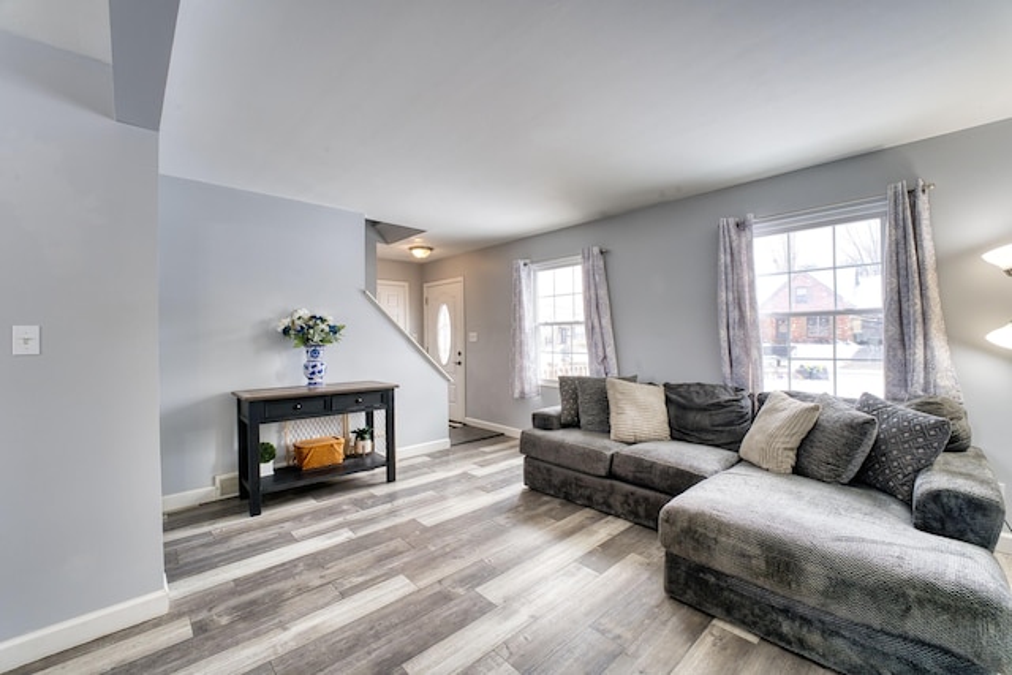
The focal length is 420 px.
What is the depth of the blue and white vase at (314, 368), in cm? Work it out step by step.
Edge pixels: (314, 344), (315, 386)
True size ≈ 34.5 cm
Apparent size = √((315 - 314)² + (386 - 344)²) = 42 px
Distance from the camera = focal length × true size / apparent size = 420 × 34.5 / 42 = 345.0 cm
